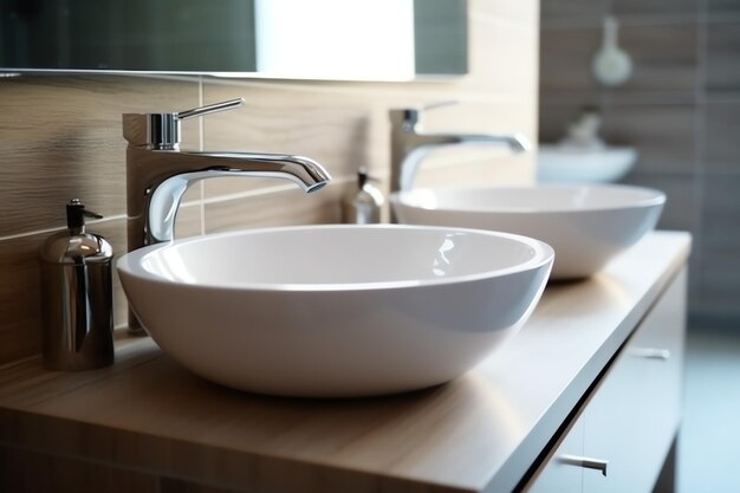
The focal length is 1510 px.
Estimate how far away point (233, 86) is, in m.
1.80
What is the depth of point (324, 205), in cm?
204.2
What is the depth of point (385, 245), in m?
1.70
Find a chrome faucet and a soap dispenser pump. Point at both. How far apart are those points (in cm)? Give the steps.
Chrome faucet: at (187, 168), depth ~ 154.6 cm
Soap dispenser pump: at (77, 296), depth ~ 146.2 cm
Offset in the image plane ~ 16.0 cm
Depth offset = 154.6 - 146.2 = 8.4 cm
Distance = sqrt(offset in the image plane**2 + depth offset**2) = sqrt(16.0**2 + 8.4**2) = 18.1 cm
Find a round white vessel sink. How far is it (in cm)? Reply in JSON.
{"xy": [337, 303], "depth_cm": 130.5}
